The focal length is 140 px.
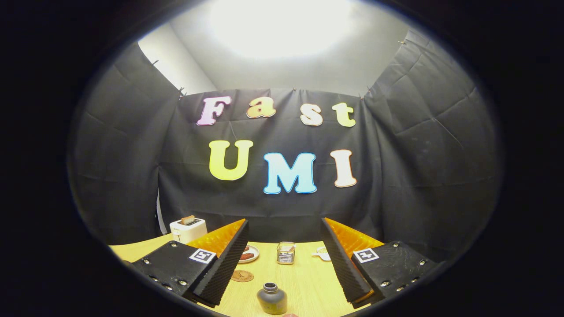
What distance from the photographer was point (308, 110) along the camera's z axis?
1.05m

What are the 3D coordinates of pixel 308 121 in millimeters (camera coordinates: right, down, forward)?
(166, -363, 1022)

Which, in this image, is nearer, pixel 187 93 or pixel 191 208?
pixel 191 208

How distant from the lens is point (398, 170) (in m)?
0.67

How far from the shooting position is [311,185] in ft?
2.89

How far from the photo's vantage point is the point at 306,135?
979 millimetres

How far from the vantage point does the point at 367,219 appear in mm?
763

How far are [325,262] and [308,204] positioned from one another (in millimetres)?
440

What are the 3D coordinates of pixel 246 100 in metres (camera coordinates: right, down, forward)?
(-0.338, -0.640, 1.109)

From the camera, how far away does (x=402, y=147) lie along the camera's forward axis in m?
0.64

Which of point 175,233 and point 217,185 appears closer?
point 175,233

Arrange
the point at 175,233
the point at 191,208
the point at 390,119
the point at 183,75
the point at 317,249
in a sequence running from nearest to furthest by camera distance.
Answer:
the point at 175,233 < the point at 317,249 < the point at 390,119 < the point at 191,208 < the point at 183,75

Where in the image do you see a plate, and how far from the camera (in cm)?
[249, 254], 53.6 cm

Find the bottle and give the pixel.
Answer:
(272, 298)

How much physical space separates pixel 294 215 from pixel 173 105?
174.2cm

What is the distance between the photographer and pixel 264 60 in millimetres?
1738

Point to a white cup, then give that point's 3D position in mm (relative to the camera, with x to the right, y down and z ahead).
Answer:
(322, 253), at (175, 485, 545)

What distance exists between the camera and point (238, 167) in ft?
3.06

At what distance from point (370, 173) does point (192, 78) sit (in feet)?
9.31

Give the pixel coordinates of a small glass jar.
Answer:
[286, 252]

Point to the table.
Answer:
(308, 281)

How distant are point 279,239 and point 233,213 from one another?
358 mm

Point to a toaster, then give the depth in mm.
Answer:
[188,229], 491 mm
